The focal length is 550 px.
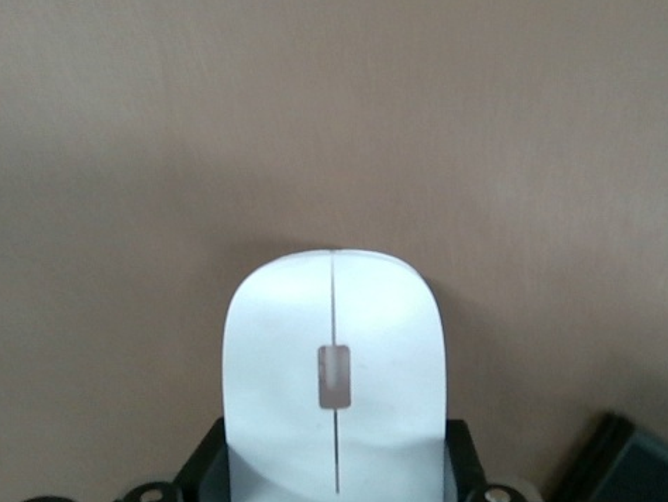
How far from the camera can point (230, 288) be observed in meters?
0.171

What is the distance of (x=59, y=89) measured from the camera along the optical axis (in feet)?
0.555

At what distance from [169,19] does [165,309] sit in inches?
3.43

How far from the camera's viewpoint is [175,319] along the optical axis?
0.566ft

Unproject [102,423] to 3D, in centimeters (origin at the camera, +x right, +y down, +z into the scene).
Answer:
(-7.3, 5.4, 17.6)

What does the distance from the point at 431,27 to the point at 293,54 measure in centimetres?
4.2

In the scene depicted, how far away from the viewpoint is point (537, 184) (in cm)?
16.5

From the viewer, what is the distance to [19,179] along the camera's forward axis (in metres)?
0.171

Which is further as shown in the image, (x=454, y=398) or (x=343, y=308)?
(x=454, y=398)

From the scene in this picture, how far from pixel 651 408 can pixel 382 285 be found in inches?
4.17

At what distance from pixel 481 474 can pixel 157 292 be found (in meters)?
0.108

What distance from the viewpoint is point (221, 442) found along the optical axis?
0.479 feet

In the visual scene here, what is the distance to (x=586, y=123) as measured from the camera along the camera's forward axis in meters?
0.164

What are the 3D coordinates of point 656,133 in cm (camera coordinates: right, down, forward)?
(10.0, -3.7, 16.3)

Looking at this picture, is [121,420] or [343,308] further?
[121,420]

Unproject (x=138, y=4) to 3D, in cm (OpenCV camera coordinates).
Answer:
(-5.7, -7.3, 16.7)

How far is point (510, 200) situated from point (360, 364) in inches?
2.84

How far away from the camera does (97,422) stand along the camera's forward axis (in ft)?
0.576

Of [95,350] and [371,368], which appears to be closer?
[371,368]

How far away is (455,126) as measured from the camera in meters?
0.165

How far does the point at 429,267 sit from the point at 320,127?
5.4 cm
